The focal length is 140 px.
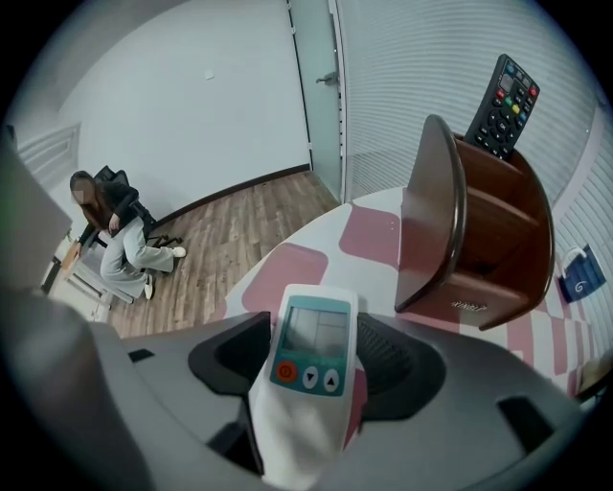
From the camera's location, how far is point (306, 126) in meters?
1.477

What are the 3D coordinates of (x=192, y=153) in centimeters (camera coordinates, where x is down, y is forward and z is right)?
(-109.6, 128.9, -142.0)

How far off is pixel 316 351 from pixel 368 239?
4.88 inches

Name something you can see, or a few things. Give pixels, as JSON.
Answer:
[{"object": "white remote control", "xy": [304, 392]}, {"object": "container", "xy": [484, 230]}, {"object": "black remote", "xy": [504, 94]}]

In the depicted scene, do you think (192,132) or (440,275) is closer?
(440,275)

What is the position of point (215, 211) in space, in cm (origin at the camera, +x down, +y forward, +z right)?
(-42.7, 163.8, -121.2)

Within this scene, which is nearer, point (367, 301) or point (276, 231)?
point (367, 301)

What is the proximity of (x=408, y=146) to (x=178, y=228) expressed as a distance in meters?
2.433

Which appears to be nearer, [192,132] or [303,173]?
[192,132]

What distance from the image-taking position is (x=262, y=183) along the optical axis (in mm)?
1903

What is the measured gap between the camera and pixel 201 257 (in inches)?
46.08

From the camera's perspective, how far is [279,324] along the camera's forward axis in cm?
8.8

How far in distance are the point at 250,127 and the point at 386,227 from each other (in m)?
1.926

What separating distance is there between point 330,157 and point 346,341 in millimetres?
1421

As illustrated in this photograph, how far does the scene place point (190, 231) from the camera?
57.25 inches

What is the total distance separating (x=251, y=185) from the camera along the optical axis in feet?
6.170

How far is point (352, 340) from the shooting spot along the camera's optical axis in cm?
8.1

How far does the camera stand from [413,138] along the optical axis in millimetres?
434
